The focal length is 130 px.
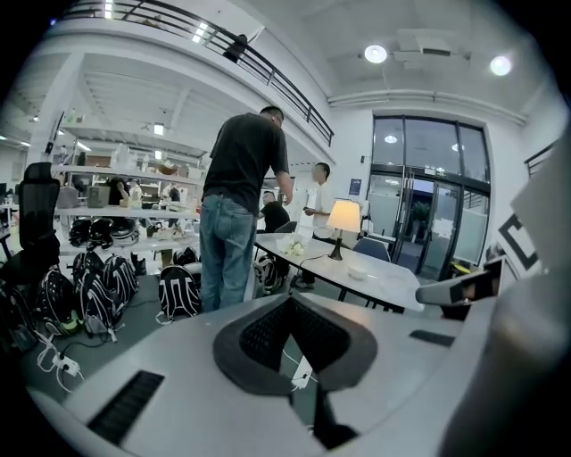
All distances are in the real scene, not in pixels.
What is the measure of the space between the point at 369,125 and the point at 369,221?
2913 mm

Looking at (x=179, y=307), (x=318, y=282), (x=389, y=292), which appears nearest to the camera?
(x=389, y=292)

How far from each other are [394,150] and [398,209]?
1705 millimetres

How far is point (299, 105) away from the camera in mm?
2461

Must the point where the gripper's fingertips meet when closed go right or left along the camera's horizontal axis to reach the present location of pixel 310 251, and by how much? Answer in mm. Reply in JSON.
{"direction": "right", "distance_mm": 136}

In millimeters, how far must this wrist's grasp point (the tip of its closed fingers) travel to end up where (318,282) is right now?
2006

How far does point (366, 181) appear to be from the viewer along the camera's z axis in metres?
3.27

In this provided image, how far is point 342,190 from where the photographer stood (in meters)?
3.66

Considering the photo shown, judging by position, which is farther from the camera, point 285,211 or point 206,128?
point 206,128

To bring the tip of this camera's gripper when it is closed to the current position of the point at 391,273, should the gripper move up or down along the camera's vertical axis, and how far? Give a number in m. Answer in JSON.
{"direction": "down", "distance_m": 0.224}

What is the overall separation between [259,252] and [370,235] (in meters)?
2.68

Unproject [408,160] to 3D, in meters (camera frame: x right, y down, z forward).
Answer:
(3.214, -1.816, 2.720)

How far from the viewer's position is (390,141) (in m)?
2.97

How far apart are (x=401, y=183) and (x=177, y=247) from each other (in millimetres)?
4711

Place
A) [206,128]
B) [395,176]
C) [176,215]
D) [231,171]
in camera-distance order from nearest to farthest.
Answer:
[231,171]
[176,215]
[206,128]
[395,176]

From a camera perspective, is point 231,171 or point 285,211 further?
point 285,211

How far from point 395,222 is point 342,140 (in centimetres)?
286.8

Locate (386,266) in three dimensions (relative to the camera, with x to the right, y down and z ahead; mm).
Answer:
(681, 273, 805)

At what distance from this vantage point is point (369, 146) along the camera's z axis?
3154 mm

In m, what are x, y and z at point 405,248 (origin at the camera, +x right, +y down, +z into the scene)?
(3.034, 0.554, 2.867)

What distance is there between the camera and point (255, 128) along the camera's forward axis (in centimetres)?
64.7

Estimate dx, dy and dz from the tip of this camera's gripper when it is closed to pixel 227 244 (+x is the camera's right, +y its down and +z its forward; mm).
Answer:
(-349, 40, 606)

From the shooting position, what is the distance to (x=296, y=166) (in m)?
4.62

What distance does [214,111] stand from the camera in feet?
6.22

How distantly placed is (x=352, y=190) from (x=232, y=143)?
3.56 metres

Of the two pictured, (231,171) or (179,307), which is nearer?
(231,171)

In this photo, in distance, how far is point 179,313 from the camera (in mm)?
831
